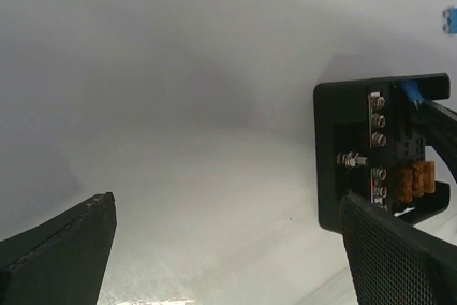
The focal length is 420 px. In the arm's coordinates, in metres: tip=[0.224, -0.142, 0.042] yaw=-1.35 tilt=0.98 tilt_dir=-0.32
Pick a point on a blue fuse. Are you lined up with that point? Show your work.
Blue fuse: at (453, 14)
Where the gripper would land if it went straight down: (160, 184)
Offset right in the image ≈ 0.242 m
Offset up in the image ≈ 0.101 m
Image right, in the arm's axes = (cos(yaw), sin(yaw)) = (cos(-1.35), sin(-1.35)) = (0.219, -0.976)
Image up, in the arm's axes = (-sin(yaw), cos(yaw)) = (0.976, 0.219)
Move = offset right · image right + offset up · image up = 0.242 · (0.219, -0.976) + 0.101 · (0.976, 0.219) = (0.152, -0.214) m
Goal = tip + move = (0.224, -0.142) + (0.152, -0.214) = (0.376, -0.356) m
Distance to move = √(0.152² + (-0.214)²) = 0.262 m
Lined up (within 0.02 m)? 0.262 ≥ 0.02, so no
